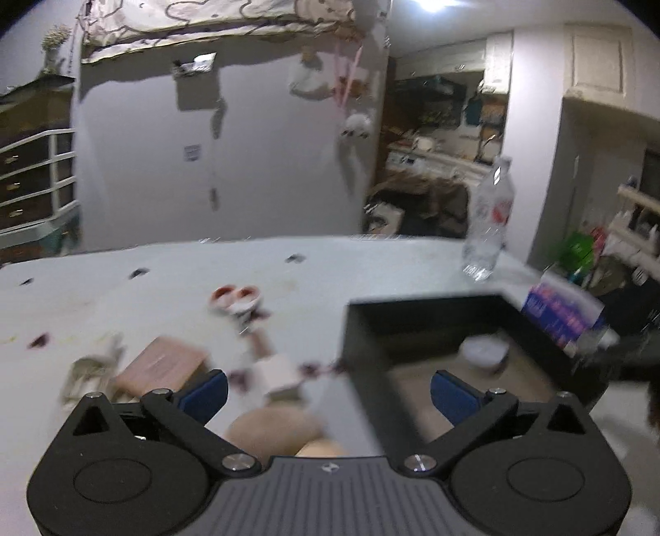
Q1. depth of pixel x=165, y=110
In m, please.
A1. about 0.783 meters

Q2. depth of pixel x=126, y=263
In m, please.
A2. about 0.436 meters

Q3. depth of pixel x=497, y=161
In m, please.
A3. about 0.435 meters

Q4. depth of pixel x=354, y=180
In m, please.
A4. about 1.126 meters

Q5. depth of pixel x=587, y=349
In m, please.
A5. about 0.320 meters

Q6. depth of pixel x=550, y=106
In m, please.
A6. about 1.116 meters

